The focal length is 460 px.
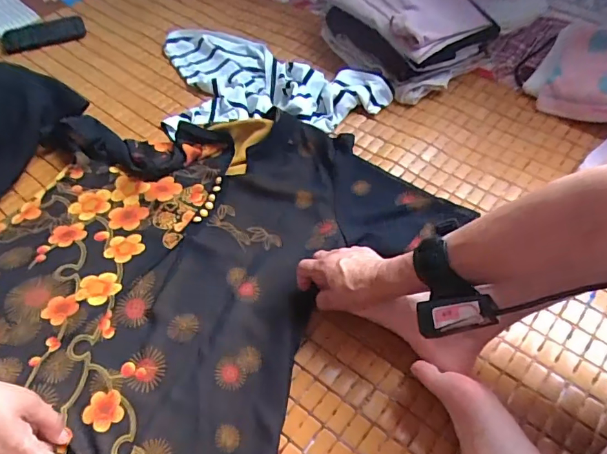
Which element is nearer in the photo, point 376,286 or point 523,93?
point 376,286

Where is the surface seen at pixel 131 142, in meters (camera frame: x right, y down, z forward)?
(-0.288, -0.142, 0.777)

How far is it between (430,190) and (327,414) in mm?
374

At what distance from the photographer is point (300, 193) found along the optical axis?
2.304ft

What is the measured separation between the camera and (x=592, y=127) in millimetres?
756

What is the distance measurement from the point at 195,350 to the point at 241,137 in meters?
0.378

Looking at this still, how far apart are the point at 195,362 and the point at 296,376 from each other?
4.90 inches

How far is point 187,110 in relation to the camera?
856 millimetres

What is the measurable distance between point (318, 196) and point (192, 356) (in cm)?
29.0

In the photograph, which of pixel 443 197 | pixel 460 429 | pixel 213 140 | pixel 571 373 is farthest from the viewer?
pixel 213 140

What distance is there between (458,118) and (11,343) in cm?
75.0

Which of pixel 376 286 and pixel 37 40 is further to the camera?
pixel 37 40

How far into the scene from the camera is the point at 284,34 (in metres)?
1.001

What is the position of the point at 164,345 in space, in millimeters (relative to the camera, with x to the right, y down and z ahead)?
(-171, 146, 571)

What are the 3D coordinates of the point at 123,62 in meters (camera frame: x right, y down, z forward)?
(-0.379, -0.347, 0.977)

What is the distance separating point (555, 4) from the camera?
89.0 cm

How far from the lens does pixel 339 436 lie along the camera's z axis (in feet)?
1.633

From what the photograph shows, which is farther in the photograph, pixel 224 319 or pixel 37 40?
pixel 37 40

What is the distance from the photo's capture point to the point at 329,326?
586 millimetres

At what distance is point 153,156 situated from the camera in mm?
754

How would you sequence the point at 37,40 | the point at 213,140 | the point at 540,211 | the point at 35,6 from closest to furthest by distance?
the point at 540,211 < the point at 213,140 < the point at 37,40 < the point at 35,6

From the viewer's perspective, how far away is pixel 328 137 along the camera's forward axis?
0.768 m

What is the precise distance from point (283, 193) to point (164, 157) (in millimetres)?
213
